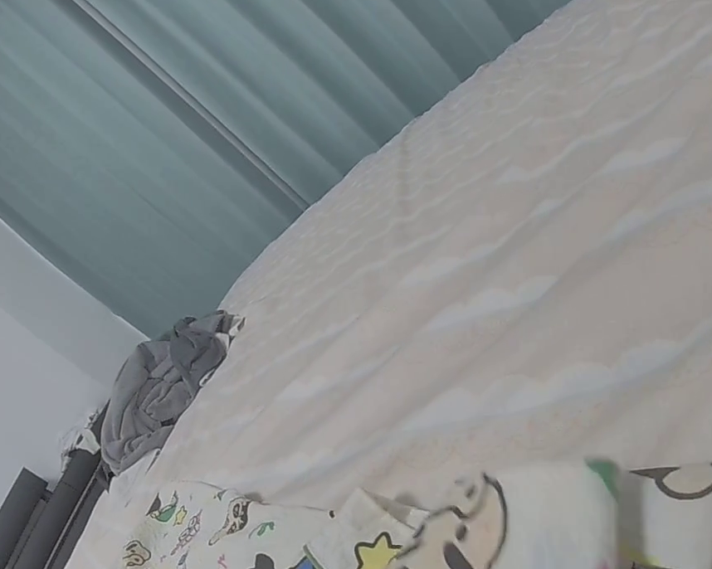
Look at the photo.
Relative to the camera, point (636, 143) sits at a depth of 22.6 cm.
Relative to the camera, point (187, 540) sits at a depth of 34.2 cm.
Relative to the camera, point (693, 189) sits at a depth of 16.1 cm.
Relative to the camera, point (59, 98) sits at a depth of 171.0 cm.
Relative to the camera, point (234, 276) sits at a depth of 213.5 cm.
